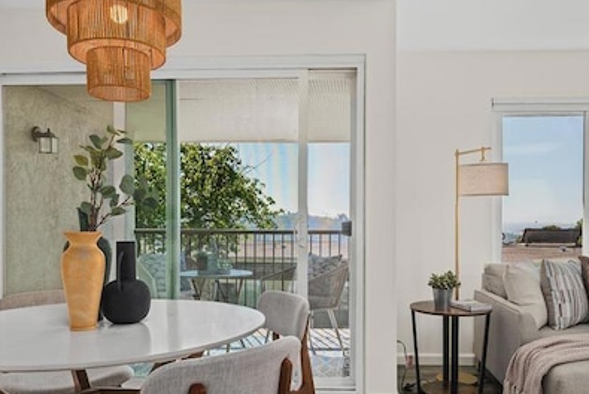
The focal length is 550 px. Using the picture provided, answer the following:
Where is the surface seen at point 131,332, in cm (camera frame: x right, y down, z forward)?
(-53, 44, 180)

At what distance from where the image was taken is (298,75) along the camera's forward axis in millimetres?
3569

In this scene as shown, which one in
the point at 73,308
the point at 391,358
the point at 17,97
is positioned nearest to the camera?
the point at 73,308

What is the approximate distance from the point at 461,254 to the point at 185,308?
2744 mm

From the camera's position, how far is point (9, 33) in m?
3.80

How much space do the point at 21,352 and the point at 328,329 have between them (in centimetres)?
231

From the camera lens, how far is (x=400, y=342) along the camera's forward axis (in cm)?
418

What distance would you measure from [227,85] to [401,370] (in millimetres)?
2428

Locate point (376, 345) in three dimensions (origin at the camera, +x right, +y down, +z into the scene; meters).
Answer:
(0.51, 0.92, 3.33)

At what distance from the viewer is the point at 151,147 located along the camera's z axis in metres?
3.70

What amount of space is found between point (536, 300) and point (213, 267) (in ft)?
6.77

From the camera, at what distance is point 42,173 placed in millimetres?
3877

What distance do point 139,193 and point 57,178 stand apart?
2.44 feet

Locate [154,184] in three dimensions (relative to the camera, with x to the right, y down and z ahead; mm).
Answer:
(-905, -75, 3666)

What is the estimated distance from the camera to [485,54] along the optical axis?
14.4 feet

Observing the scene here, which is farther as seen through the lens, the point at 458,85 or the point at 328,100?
the point at 458,85

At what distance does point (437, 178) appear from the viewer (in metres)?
4.36

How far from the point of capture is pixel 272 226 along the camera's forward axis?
3.59m

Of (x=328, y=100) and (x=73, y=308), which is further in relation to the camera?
(x=328, y=100)

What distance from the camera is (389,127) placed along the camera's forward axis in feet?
11.1

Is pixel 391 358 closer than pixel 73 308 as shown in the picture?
No

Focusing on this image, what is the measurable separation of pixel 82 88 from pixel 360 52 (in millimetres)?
1847

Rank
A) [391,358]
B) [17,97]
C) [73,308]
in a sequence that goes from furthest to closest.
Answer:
[17,97], [391,358], [73,308]
